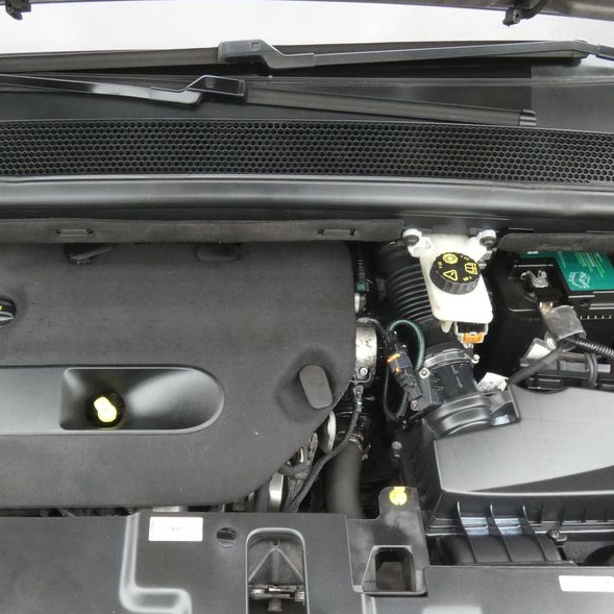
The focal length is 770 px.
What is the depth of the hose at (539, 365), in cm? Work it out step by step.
Endpoints: (509, 383), (563, 349)
Actual size ≈ 8.1 cm
Size in pixels = √((563 − 509)² + (383 − 349)²) = 64 px
Depth = focal length × actual size / size in pixels = 770 × 8.1 / 64 = 97.5 cm
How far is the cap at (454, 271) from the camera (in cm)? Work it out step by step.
Endpoints: (429, 273), (480, 273)
Actual size ≈ 6.5 cm
Size in pixels = 480 − 429 = 51 px
Depth = focal length × actual size / size in pixels = 770 × 6.5 / 51 = 98.1 cm
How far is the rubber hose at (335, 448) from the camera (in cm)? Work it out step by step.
Endpoints: (362, 387), (291, 512)
Actual size ≈ 17.1 cm
Size in pixels = √((362 − 291)² + (512 − 387)²) = 144 px
Depth = focal length × actual size / size in pixels = 770 × 17.1 / 144 = 91.4 cm
